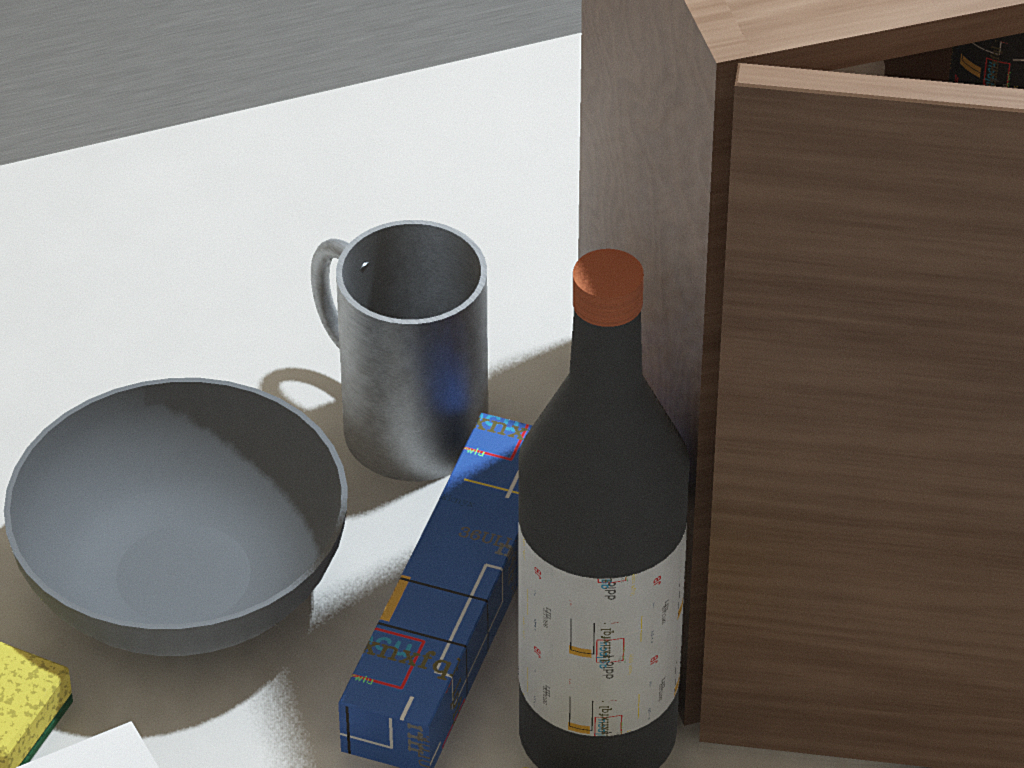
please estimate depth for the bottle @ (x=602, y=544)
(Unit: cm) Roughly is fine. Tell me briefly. 161 cm, roughly.
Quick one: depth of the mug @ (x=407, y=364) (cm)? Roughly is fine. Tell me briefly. Maybe 181 cm.
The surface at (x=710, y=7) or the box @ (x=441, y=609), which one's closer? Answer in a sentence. The surface at (x=710, y=7) is the nearer one.
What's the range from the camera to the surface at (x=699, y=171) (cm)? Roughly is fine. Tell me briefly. Somewhere near 152 cm.
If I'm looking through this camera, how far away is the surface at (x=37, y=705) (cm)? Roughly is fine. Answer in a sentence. The depth is 173 cm.
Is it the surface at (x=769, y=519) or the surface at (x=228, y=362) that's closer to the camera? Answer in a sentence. I'd say the surface at (x=769, y=519).
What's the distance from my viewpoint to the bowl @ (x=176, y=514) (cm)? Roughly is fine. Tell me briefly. 185 cm from the camera.
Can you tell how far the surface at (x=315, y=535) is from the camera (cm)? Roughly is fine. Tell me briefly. About 181 cm from the camera.
